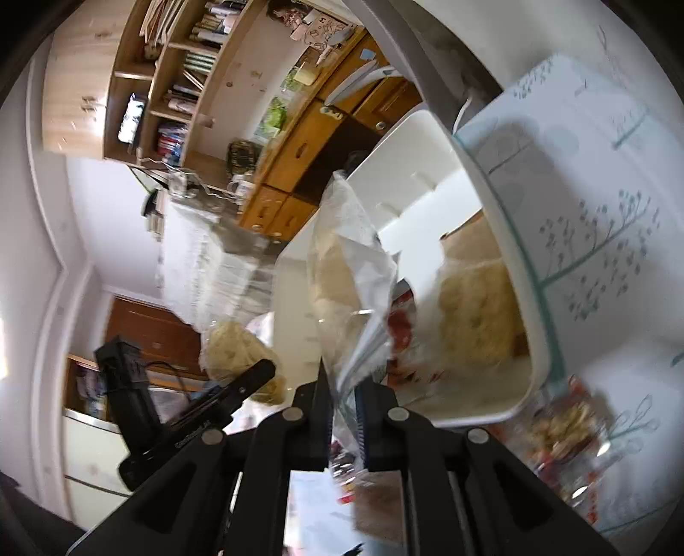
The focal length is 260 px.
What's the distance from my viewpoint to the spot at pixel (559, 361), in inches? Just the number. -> 5.2
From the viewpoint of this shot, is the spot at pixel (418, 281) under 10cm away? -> No
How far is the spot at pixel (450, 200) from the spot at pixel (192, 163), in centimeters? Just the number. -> 164.7
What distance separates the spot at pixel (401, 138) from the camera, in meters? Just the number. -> 0.215
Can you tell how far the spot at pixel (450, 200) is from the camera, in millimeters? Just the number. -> 248
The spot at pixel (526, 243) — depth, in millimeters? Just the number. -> 173
